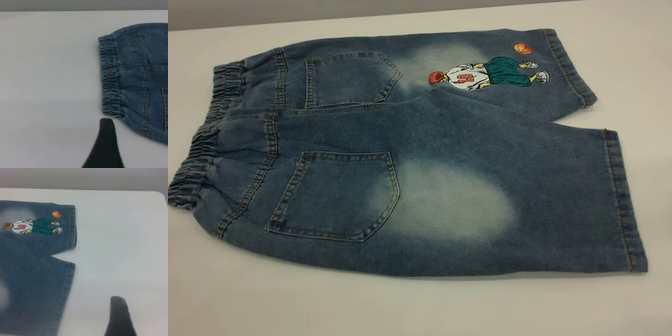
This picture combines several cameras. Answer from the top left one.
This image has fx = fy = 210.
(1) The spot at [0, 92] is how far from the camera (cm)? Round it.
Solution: 52 centimeters
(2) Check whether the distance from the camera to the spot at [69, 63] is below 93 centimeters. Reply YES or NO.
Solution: YES
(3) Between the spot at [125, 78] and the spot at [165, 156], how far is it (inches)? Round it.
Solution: 7 inches
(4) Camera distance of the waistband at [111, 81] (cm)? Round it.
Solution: 52 centimeters
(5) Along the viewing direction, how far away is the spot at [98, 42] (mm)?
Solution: 628 millimeters
